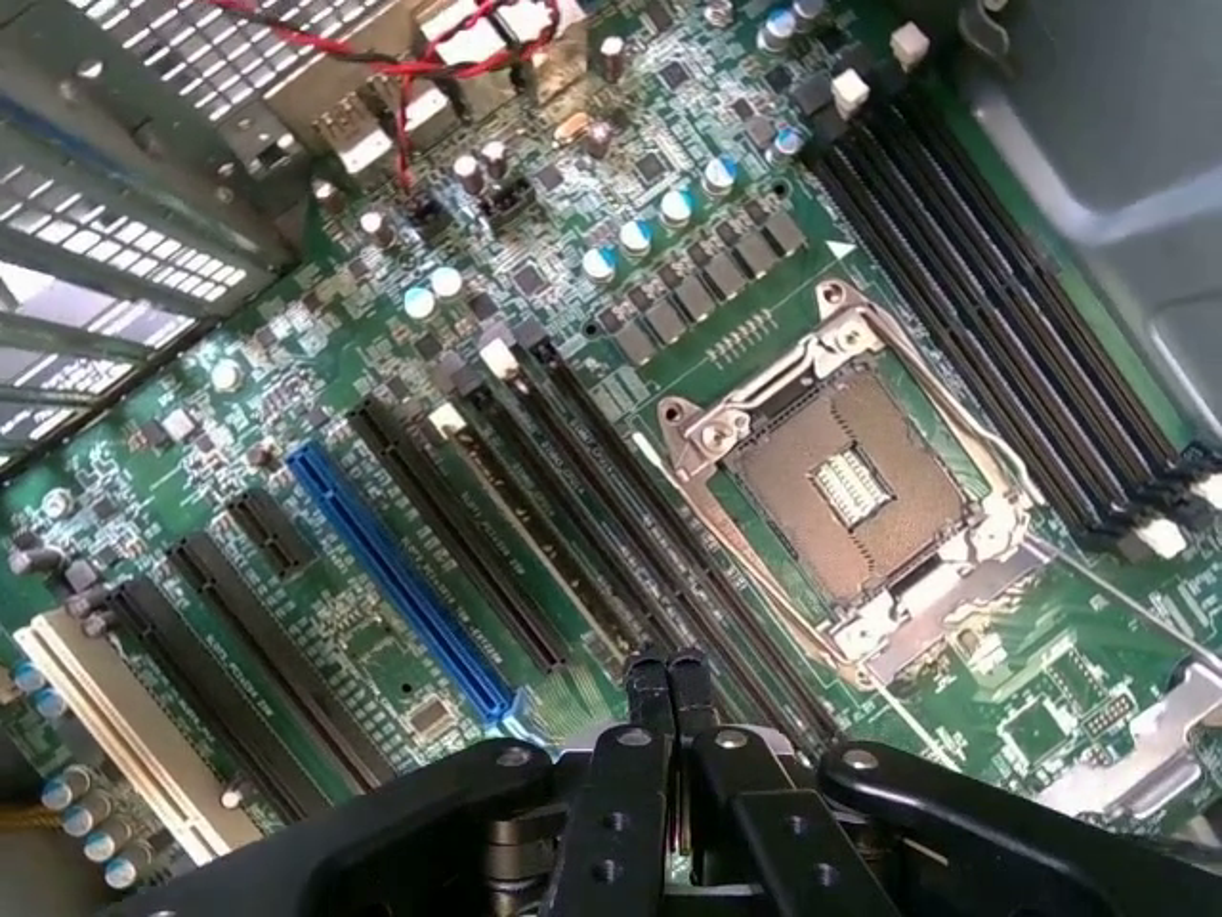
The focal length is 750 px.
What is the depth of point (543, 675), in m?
0.201
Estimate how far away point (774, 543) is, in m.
0.213
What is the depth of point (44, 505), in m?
0.203
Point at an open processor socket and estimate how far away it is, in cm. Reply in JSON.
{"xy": [860, 480], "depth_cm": 21.3}
